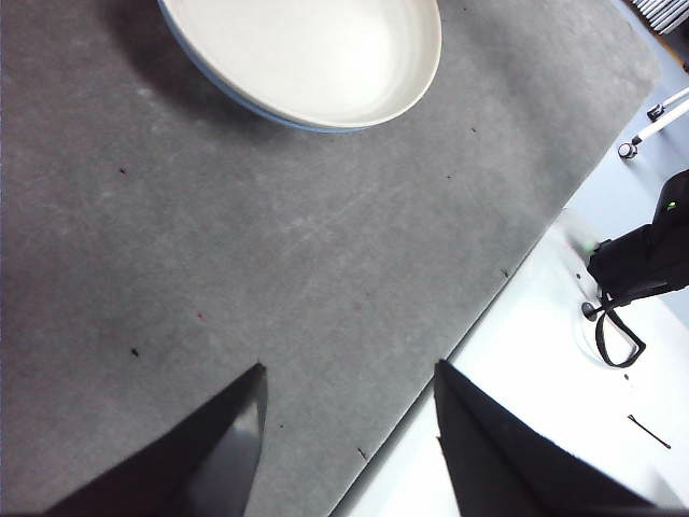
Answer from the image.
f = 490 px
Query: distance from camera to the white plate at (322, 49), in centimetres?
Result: 39.8 centimeters
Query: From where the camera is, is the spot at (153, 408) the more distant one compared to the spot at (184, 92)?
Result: No
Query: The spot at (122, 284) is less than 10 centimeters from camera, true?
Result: No
